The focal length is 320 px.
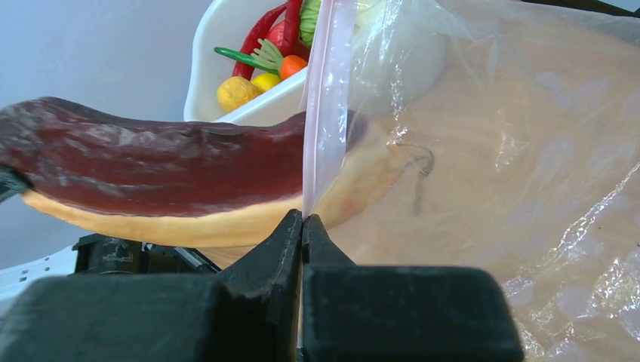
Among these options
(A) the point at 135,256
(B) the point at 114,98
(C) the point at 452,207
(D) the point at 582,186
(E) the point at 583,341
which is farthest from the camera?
(B) the point at 114,98

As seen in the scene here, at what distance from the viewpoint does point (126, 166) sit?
17.6 centimetres

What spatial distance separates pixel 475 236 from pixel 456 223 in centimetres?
2.2

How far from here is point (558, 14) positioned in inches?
12.84

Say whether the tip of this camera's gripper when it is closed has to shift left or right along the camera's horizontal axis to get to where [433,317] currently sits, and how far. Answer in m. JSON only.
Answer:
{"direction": "right", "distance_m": 0.017}

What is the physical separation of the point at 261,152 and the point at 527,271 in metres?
0.26

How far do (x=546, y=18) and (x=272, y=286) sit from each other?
0.41 m

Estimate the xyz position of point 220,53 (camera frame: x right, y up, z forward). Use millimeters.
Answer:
(-154, 199, 513)

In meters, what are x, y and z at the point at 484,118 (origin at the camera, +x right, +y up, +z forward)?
(0.178, 0.064, 0.342)

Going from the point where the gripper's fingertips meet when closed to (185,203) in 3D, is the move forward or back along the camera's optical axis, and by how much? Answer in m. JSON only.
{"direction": "forward", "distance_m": 0.033}

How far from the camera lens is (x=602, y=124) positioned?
0.938ft

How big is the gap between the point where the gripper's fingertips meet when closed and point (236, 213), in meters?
0.05

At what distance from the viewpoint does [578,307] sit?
0.856ft

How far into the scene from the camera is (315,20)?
0.44 metres

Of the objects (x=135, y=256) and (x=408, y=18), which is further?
(x=135, y=256)

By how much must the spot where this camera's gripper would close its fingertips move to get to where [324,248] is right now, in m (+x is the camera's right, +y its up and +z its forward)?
(0.008, -0.003, -0.051)

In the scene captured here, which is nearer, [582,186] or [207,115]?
[582,186]

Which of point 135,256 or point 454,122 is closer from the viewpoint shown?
point 454,122

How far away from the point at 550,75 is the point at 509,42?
5.5cm

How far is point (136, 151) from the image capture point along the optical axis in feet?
0.57

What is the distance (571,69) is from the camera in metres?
0.31

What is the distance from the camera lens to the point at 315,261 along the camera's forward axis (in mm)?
88

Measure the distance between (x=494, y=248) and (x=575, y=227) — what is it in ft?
0.22

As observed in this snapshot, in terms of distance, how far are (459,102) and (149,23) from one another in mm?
666

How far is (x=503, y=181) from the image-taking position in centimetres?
31.6

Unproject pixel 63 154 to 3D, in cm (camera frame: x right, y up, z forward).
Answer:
(-14.0, 1.4, 17.7)

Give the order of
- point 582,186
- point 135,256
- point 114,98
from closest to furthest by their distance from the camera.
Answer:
point 582,186
point 135,256
point 114,98
